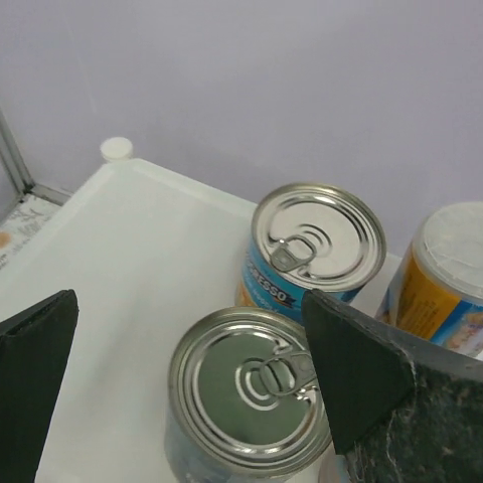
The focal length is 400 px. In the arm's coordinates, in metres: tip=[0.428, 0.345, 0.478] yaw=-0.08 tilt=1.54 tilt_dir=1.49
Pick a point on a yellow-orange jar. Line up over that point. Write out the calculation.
Yellow-orange jar: pixel (469, 264)
Going straight down, the gripper lands at: (189, 361)
Gap right in the image ~ 0.144 m
Gap up in the image ~ 0.040 m
Image right, in the arm's axes = (cos(yaw), sin(yaw)) = (cos(-0.08), sin(-0.08)) = (0.997, -0.080)
Image up, in the arm's axes = (-sin(yaw), cos(yaw)) = (0.080, 0.997)
Move = gap right * image right + gap up * image up = 0.144 * (0.997, -0.080) + 0.040 * (0.080, 0.997) = (0.147, 0.028) m
Goal = tip + move = (0.428, 0.345) + (0.147, 0.028) = (0.575, 0.373) m
Distance to move = sqrt(0.147**2 + 0.028**2) = 0.150 m
Lined up before moving (within 0.02 m)? 0.150 >= 0.02, so no
